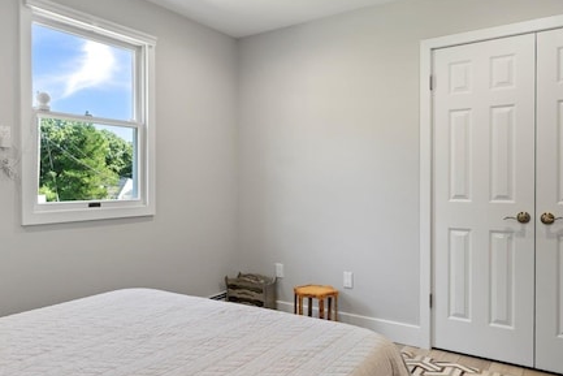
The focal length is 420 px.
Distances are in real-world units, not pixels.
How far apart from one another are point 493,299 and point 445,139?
111cm

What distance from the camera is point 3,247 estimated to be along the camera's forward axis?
88.6 inches

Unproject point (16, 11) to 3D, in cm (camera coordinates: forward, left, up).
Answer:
(230, 149, 99)

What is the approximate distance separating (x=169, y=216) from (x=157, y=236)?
7.3 inches

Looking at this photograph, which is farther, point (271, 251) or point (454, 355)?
point (271, 251)

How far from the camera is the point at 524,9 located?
2775mm

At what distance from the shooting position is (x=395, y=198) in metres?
3.20

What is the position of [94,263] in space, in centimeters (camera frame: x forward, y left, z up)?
(272, 123, -49)

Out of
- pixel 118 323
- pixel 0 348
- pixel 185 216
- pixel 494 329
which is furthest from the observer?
pixel 185 216

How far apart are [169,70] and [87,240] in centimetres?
143

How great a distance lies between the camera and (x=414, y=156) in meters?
3.13

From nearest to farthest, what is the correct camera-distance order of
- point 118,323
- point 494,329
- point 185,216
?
1. point 118,323
2. point 494,329
3. point 185,216

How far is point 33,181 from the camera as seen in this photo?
239 centimetres

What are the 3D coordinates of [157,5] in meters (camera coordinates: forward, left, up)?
(3.16, 0.93, 1.37)

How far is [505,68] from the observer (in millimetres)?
2841

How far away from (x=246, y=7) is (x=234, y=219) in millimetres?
1830

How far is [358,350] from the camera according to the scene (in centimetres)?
144

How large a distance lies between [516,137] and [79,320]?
2.71 m

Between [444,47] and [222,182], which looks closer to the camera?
[444,47]

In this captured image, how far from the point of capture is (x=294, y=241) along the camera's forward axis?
12.0ft

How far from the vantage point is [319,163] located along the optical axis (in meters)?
3.54

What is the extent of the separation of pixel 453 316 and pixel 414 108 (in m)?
1.49

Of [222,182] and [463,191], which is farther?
[222,182]
